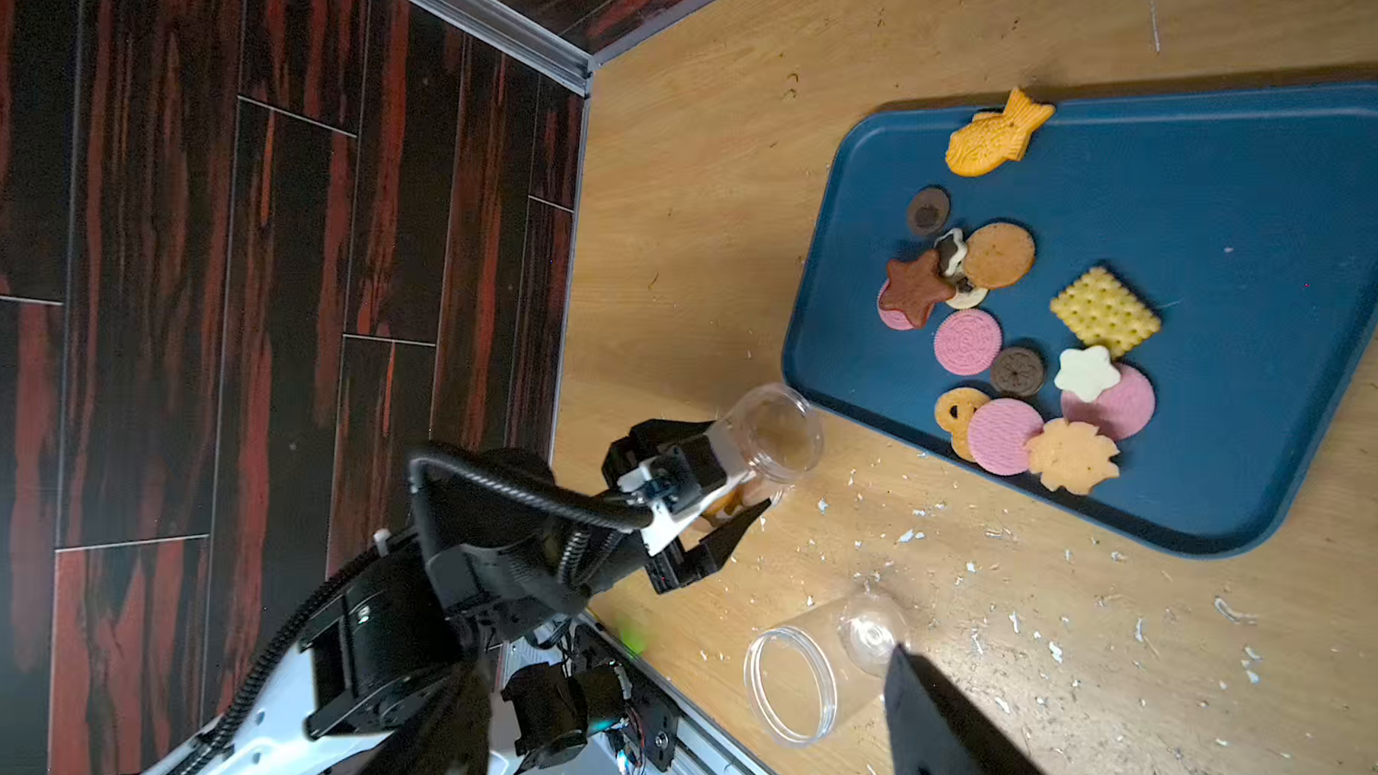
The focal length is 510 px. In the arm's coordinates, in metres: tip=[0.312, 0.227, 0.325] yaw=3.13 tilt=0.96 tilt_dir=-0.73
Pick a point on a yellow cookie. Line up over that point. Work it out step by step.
Yellow cookie: at (1111, 321)
Going straight down, the gripper lands at: (1067, 528)
Gap right in the image: about 0.030 m
Gap up in the image: about 0.112 m
Image right, in the arm's axes = (cos(yaw), sin(yaw)) = (cos(3.13), sin(3.13)) = (-1.000, 0.012)
Image up, in the arm's axes = (-sin(yaw), cos(yaw)) = (-0.012, -1.000)
Move = gap right * image right + gap up * image up = 0.030 * (-1.000, 0.012) + 0.112 * (-0.012, -1.000) = (-0.031, -0.112) m
New position = tip + move = (0.312, 0.227) + (-0.031, -0.112) = (0.281, 0.115) m
Distance to move = sqrt((-0.031)^2 + (-0.112)^2) = 0.116 m
Lined up before the move (within 0.02 m)? 0.116 >= 0.02, so no
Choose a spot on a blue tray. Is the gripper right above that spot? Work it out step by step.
Blue tray: at (1233, 197)
Going straight down, the gripper lands at: (1067, 528)
Gap right in the image: about 0.081 m
Gap up in the image: about 0.165 m
Image right, in the arm's axes = (cos(yaw), sin(yaw)) = (cos(3.13), sin(3.13)) = (-1.000, 0.012)
Image up, in the arm's axes = (-sin(yaw), cos(yaw)) = (-0.012, -1.000)
Move = gap right * image right + gap up * image up = 0.081 * (-1.000, 0.012) + 0.165 * (-0.012, -1.000) = (-0.083, -0.164) m
New position = tip + move = (0.312, 0.227) + (-0.083, -0.164) = (0.229, 0.063) m
Distance to move = sqrt((-0.083)^2 + (-0.164)^2) = 0.184 m
Lined up (within 0.02 m)? 0.184 >= 0.02, so no
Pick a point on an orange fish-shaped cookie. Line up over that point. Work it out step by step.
Orange fish-shaped cookie: at (989, 143)
Going straight down, the gripper lands at: (1067, 528)
Gap right in the image: about -0.024 m
Gap up in the image: about 0.229 m
Image right, in the arm's axes = (cos(yaw), sin(yaw)) = (cos(3.13), sin(3.13)) = (-1.000, 0.012)
Image up, in the arm's axes = (-sin(yaw), cos(yaw)) = (-0.012, -1.000)
Move = gap right * image right + gap up * image up = -0.024 * (-1.000, 0.012) + 0.229 * (-0.012, -1.000) = (0.021, -0.229) m
New position = tip + move = (0.312, 0.227) + (0.021, -0.229) = (0.333, -0.002) m
Distance to move = sqrt(0.021^2 + (-0.229)^2) = 0.230 m
Lined up before the move (within 0.02 m)? 0.230 >= 0.02, so no
